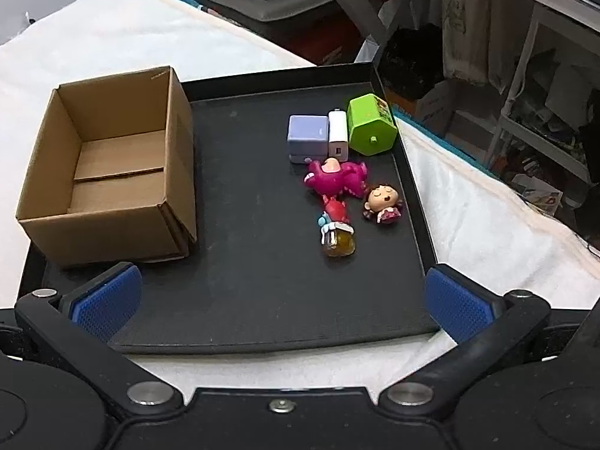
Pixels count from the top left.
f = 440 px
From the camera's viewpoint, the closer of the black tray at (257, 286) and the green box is the black tray.
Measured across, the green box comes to 5 cm.
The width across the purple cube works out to 4 cm.
